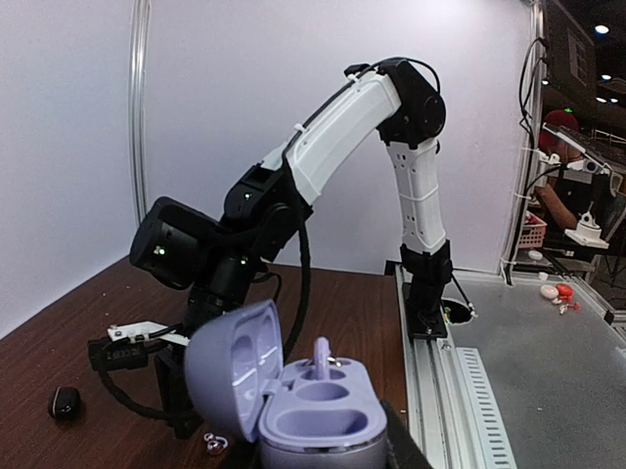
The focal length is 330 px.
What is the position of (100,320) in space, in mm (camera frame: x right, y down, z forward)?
(-413, 144, 507)

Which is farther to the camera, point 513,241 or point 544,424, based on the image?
point 513,241

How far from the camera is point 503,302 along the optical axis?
64.1cm

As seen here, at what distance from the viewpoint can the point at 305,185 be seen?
1.061ft

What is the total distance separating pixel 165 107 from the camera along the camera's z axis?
0.785m

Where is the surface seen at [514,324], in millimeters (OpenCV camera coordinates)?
(380, 159, 556)

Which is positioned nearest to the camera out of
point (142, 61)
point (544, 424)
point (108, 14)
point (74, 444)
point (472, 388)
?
point (74, 444)

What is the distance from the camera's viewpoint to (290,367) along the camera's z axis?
9.4 cm

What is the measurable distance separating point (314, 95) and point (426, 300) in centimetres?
52.0

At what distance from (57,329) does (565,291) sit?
3.594 feet

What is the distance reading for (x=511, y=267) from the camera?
2.442 ft

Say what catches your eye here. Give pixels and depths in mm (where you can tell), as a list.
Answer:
- seated lavender bud [322, 357]: 93 mm
- lid [236, 375]
- lavender charging case [313, 415]: 63 mm

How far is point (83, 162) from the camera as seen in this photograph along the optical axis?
631 mm

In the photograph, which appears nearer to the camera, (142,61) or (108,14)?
(108,14)

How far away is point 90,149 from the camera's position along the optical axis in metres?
0.647

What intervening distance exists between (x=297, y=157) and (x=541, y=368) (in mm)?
494

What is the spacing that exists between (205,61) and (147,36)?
230 millimetres

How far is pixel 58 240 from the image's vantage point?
574 mm
